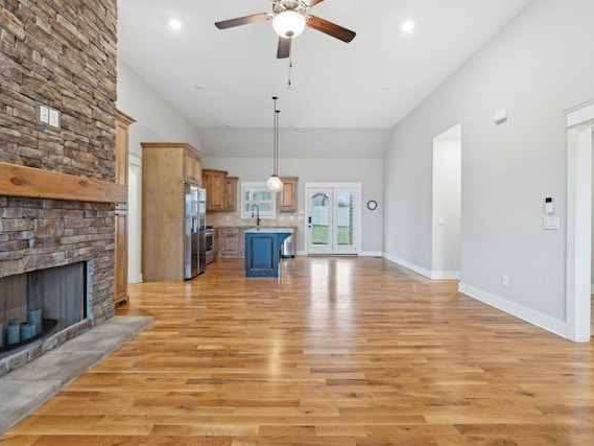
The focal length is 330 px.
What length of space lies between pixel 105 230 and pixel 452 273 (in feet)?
18.5

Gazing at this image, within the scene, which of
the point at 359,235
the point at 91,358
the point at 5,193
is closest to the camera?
the point at 5,193

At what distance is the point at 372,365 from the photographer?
2.53m

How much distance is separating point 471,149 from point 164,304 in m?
4.78

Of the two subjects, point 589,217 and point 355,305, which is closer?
point 589,217

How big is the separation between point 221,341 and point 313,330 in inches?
35.5

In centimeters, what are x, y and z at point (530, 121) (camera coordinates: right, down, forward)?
(256, -111, 359)

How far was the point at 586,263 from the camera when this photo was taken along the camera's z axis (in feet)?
9.93

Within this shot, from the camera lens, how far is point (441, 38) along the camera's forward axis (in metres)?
4.21

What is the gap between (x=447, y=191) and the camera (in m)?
6.05

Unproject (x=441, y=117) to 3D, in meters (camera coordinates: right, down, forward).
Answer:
(2.50, -1.83, 5.68)

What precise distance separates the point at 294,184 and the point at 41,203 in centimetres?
763

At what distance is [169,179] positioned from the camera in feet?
19.0

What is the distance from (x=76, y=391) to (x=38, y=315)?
89 cm

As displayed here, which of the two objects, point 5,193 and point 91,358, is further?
point 91,358

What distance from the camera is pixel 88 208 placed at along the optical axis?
3.11 m

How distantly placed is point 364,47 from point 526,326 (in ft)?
12.8

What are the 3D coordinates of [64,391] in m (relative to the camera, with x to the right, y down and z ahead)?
(-1.51, 1.09, 2.13)

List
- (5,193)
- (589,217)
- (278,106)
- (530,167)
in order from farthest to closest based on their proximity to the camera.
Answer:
(278,106) → (530,167) → (589,217) → (5,193)

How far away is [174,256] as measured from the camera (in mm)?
5813

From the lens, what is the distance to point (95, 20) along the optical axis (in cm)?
317

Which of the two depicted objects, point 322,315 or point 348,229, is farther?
point 348,229

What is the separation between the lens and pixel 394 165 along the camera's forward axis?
8667 mm
